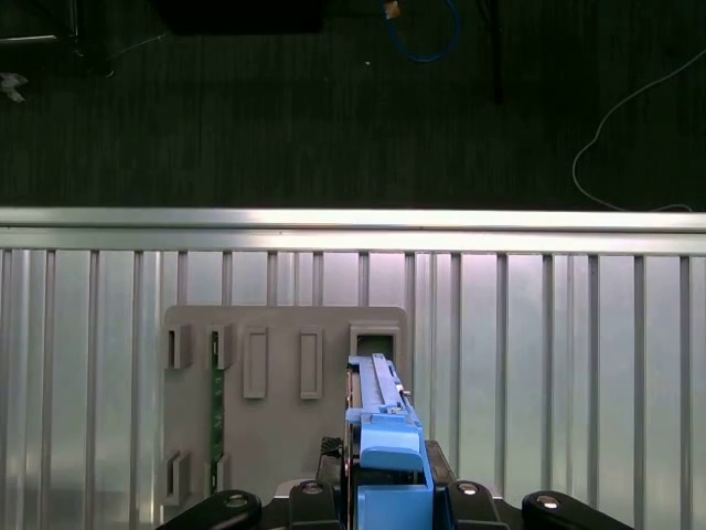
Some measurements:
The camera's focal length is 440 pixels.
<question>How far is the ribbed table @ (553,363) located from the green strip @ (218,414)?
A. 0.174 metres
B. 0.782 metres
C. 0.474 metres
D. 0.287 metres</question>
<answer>D</answer>
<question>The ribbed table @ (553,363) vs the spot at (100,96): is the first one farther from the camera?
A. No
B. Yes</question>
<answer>A</answer>
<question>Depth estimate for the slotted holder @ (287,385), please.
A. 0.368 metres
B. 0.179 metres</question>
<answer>A</answer>
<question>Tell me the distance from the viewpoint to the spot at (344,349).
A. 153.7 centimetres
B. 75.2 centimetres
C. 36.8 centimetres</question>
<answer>C</answer>
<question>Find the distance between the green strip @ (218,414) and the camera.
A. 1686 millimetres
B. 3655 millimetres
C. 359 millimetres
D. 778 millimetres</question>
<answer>C</answer>
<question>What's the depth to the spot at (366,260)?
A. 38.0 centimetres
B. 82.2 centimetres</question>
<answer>A</answer>
